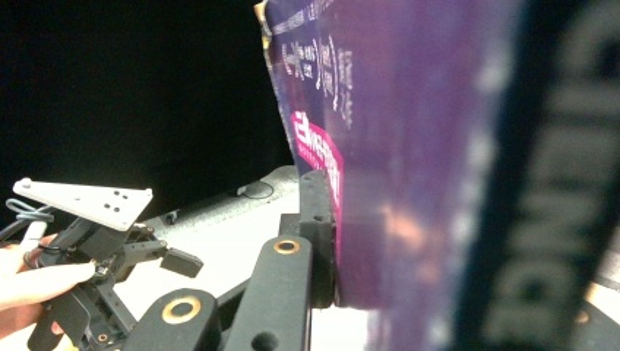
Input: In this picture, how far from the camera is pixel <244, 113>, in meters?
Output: 1.497
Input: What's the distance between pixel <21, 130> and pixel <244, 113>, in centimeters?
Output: 80.2
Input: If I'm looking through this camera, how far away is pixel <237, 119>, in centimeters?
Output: 148.3
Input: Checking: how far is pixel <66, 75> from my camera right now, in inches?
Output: 39.9
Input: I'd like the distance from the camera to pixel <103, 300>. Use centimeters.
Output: 23.3
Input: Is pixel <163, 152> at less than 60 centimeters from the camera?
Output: no
